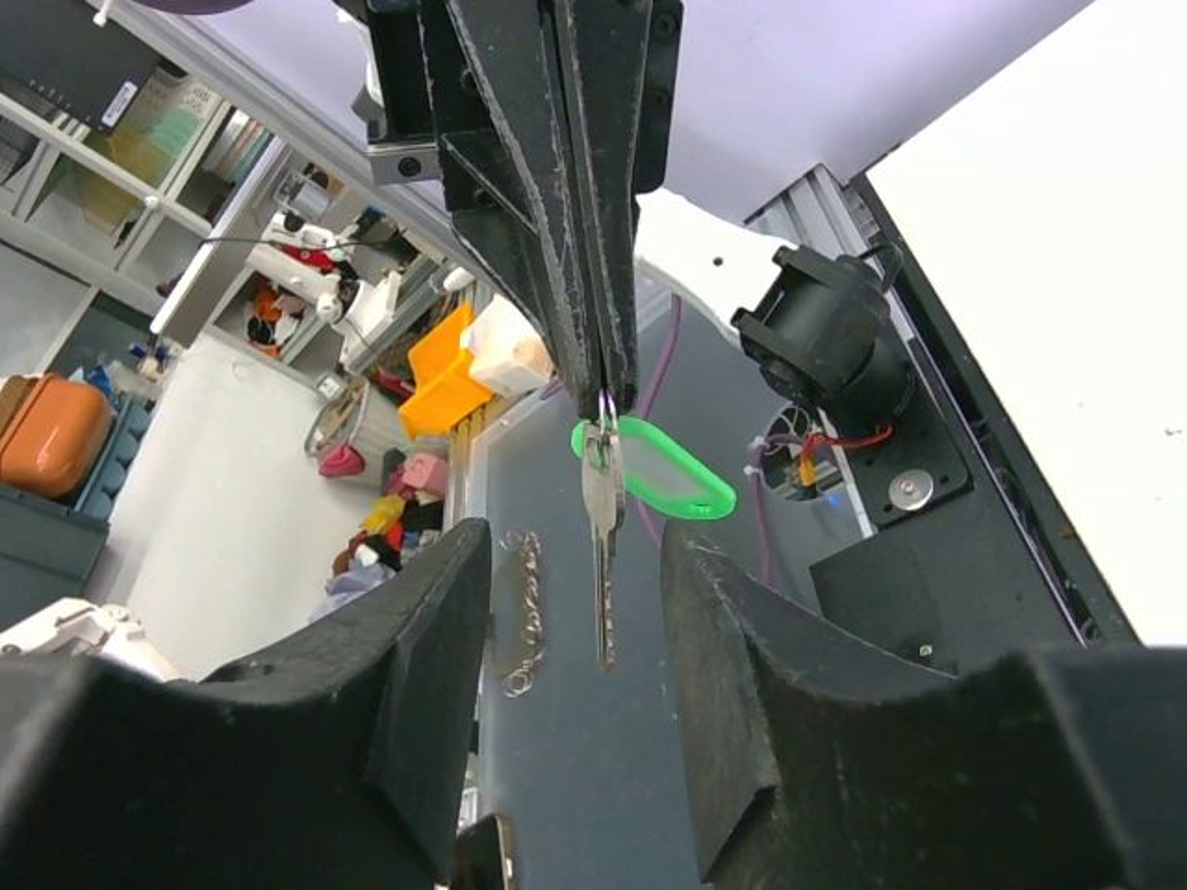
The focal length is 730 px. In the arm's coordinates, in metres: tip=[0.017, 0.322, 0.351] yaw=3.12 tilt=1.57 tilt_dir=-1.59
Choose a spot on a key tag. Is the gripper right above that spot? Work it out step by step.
Key tag: pixel (670, 481)
Where the gripper would land: (1111, 826)
Gap right in the image ~ 0.015 m (as if seen from straight overhead; perspective puts the point's pixel left of the landing spot)
Gap up in the image ~ 0.012 m
Image right, in the arm's axes = (cos(yaw), sin(yaw)) = (cos(3.12), sin(3.12)) = (-1.000, 0.022)
Image up, in the arm's axes = (-sin(yaw), cos(yaw)) = (-0.022, -1.000)
Move = gap right * image right + gap up * image up = 0.015 * (-1.000, 0.022) + 0.012 * (-0.022, -1.000) = (-0.015, -0.012) m
New position = tip + move = (0.017, 0.322) + (-0.015, -0.012) = (0.002, 0.310) m
Length of the move = sqrt((-0.015)**2 + (-0.012)**2) = 0.019 m
Lined up (within 0.02 m)? 0.019 < 0.02, so yes
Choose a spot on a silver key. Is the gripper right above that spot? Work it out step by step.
Silver key: pixel (603, 481)
Where the gripper would land: (1111, 826)
Gap right in the image ~ 0.011 m (as if seen from straight overhead; perspective puts the point's pixel left of the landing spot)
Gap up in the image ~ 0.005 m
Image right, in the arm's axes = (cos(yaw), sin(yaw)) = (cos(3.12), sin(3.12)) = (-1.000, 0.022)
Image up, in the arm's axes = (-sin(yaw), cos(yaw)) = (-0.022, -1.000)
Move = gap right * image right + gap up * image up = 0.011 * (-1.000, 0.022) + 0.005 * (-0.022, -1.000) = (-0.011, -0.005) m
New position = tip + move = (0.017, 0.322) + (-0.011, -0.005) = (0.006, 0.317) m
Length of the move = sqrt((-0.011)**2 + (-0.005)**2) = 0.012 m
Lined up (within 0.02 m)? 0.012 < 0.02, so yes
